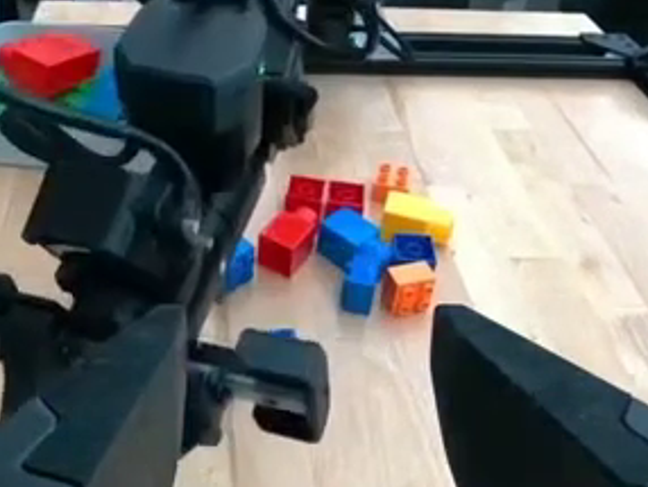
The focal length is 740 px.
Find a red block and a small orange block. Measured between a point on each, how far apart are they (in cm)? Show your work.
Red block: at (288, 236), depth: about 56.8 cm
Small orange block: at (408, 284), depth: about 53.7 cm
Offset in the image plane: about 9.2 cm
Depth offset = 56.8 - 53.7 = 3.1 cm
Straight-line distance = sqrt(offset in the image plane^2 + depth offset^2) = sqrt(9.2^2 + 3.1^2) = 9.7 cm
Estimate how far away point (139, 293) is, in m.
0.307
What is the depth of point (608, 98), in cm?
81.5
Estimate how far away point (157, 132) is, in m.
0.314
